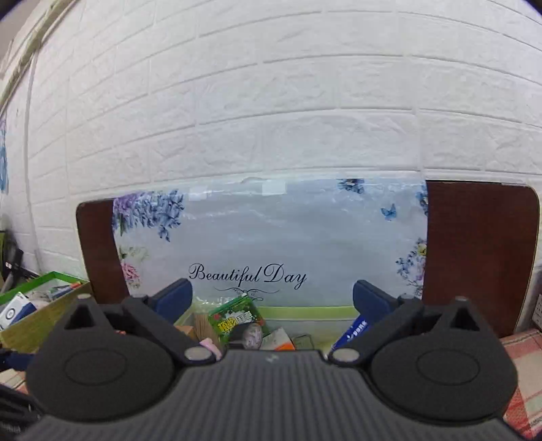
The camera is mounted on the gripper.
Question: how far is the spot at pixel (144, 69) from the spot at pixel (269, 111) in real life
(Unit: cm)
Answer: 25.6

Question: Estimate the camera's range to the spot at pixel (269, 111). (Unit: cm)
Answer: 30.7

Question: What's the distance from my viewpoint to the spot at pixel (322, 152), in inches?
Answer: 11.8

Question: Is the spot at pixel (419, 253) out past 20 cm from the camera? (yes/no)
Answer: Yes.

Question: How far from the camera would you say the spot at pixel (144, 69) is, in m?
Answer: 0.343

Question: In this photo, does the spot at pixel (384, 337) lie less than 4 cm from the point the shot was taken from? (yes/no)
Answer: No.

